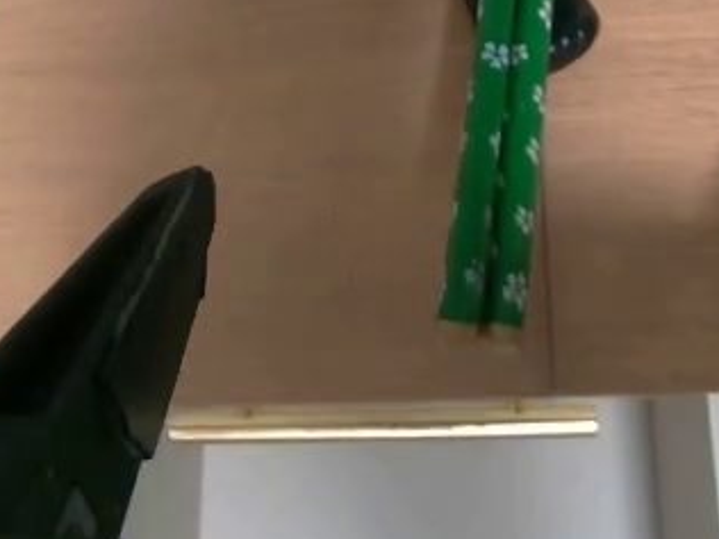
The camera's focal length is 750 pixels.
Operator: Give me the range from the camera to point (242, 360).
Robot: Looks like 5.2in.
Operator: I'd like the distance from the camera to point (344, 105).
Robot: I'd say 5.4in.
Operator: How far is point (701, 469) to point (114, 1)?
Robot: About 14.2in apart.
